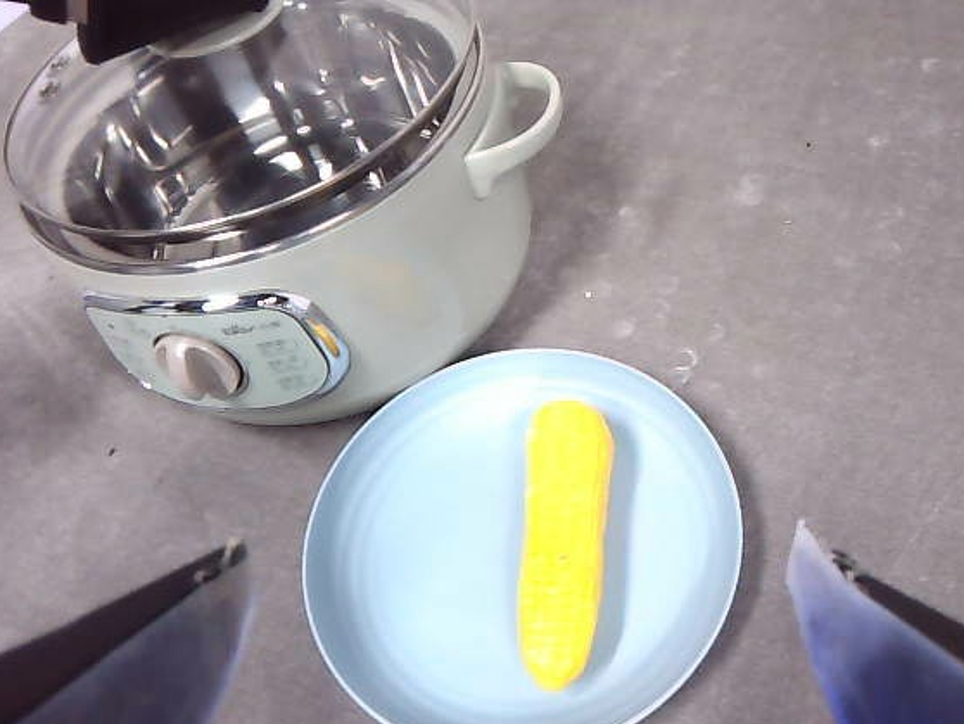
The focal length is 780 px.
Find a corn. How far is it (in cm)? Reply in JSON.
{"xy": [567, 538], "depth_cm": 32.9}
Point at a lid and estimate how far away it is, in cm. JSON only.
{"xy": [308, 102], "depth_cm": 48.7}
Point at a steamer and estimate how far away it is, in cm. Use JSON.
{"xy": [429, 279], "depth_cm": 37.0}
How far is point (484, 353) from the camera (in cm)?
44.5
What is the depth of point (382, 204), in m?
0.33
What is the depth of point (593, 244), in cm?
47.8
